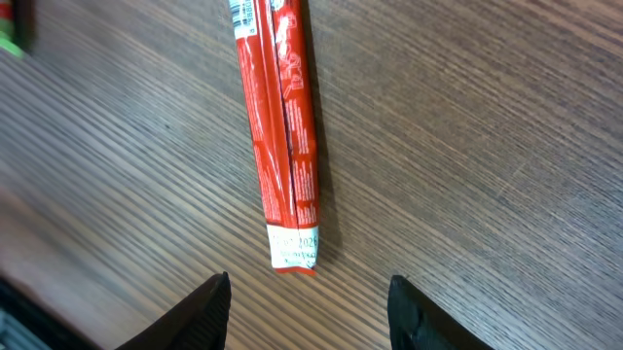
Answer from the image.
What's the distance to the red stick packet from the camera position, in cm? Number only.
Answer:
13
